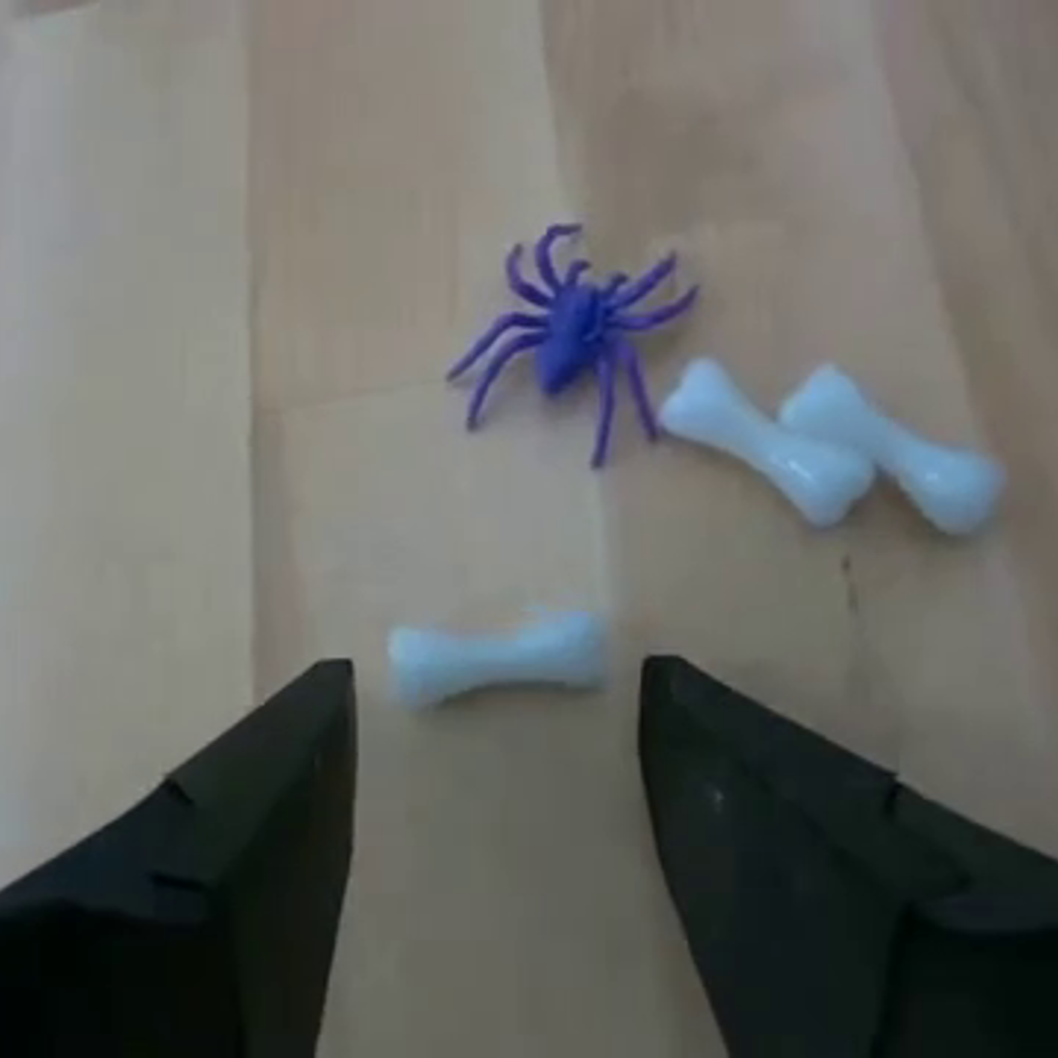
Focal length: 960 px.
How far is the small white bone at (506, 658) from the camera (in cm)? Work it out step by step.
True span ≈ 2.6 cm
Edge pixels: (388, 670), (607, 648)
Span in pixels = √((607 − 388)² + (670 − 648)²) = 220 px
Depth = focal length × true span ÷ span in pixels = 960 × 2.6 ÷ 220 = 11.3 cm
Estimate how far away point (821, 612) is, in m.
0.11
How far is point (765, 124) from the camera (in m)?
0.12
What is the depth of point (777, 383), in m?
0.11
